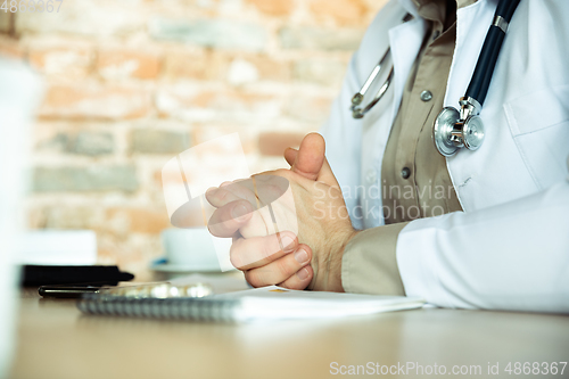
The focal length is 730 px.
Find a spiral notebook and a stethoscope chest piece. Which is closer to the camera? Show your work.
Spiral notebook: at (248, 306), depth ≈ 41.2 cm
Stethoscope chest piece: at (459, 129), depth ≈ 60.9 cm
Depths: 41.2 < 60.9
Closer to the camera: spiral notebook
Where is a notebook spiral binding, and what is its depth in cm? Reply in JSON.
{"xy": [162, 307], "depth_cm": 41.5}
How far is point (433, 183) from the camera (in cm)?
69.7
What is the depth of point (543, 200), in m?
0.481
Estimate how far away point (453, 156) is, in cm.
64.7
